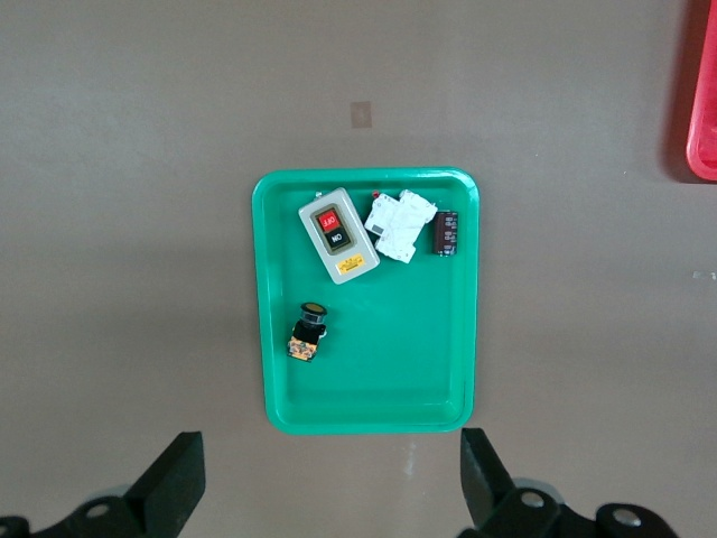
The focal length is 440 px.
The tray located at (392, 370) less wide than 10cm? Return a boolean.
false
